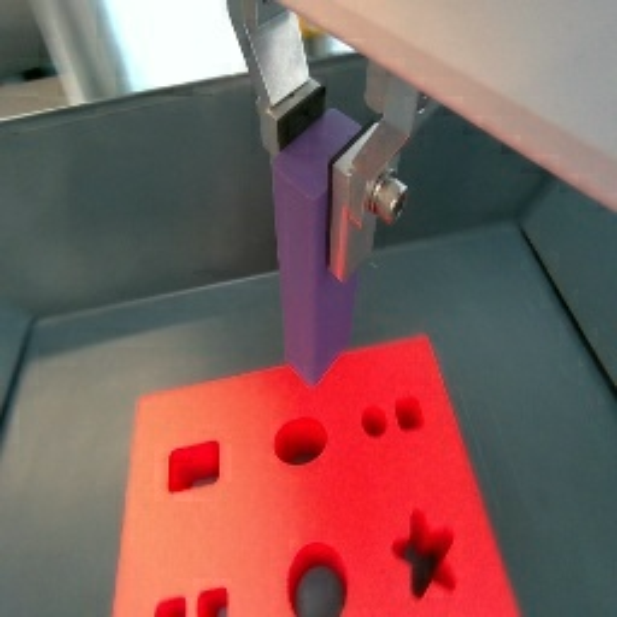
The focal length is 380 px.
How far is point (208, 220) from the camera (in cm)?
37.0
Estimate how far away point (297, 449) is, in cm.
28.5
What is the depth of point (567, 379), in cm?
32.2
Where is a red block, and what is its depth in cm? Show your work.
Position in the image: (242, 485)
Edges: (131, 477), (473, 477)
Apparent span = 473 − 131 = 342 px
Real span ≈ 22.9 cm
Depth = focal length × real span ÷ apparent span = 380 × 22.9 ÷ 342 = 25.4 cm
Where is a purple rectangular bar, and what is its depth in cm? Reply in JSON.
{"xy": [319, 309], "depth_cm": 16.1}
